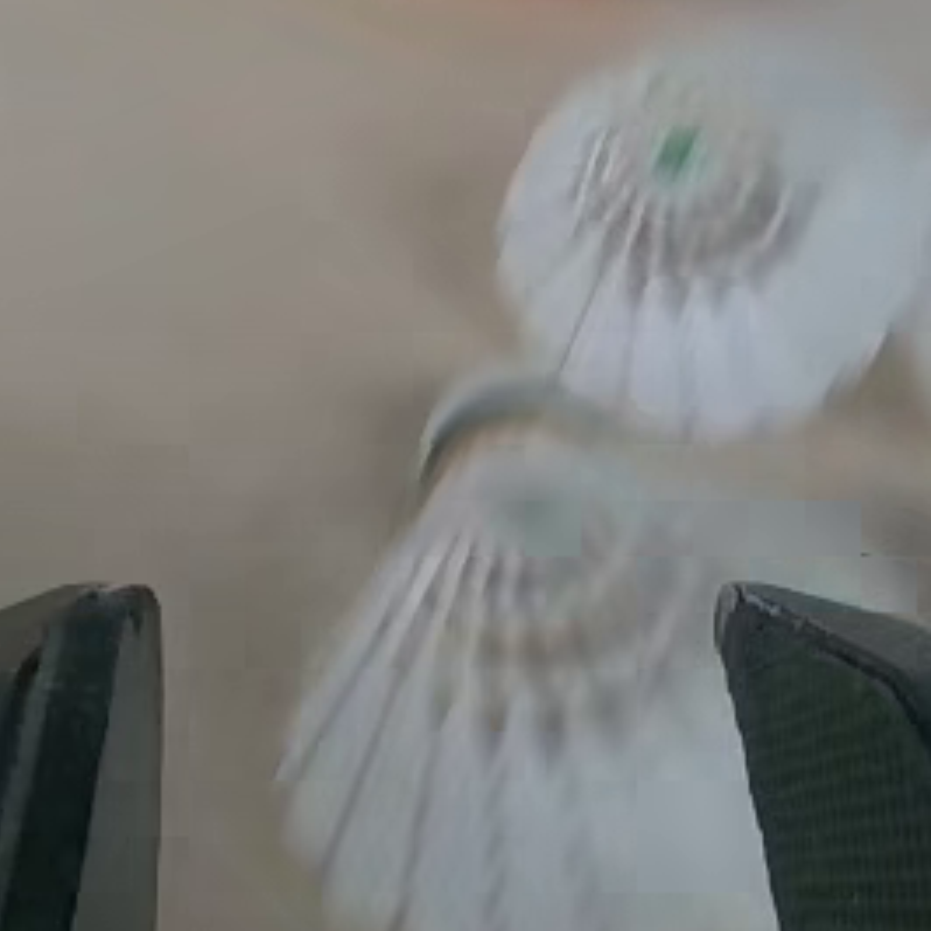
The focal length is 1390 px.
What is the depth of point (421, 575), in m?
0.171
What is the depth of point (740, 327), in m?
0.205
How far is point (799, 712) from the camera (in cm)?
9.0
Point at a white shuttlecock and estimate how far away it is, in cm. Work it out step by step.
Pixel: (708, 264)
Endpoints: (502, 239), (918, 239)
Size in pixels = 918 - 502 = 416 px
True size ≈ 6.4 cm
Distance from the camera = focal length × true size / size in pixels = 1390 × 6.4 / 416 = 21.4 cm
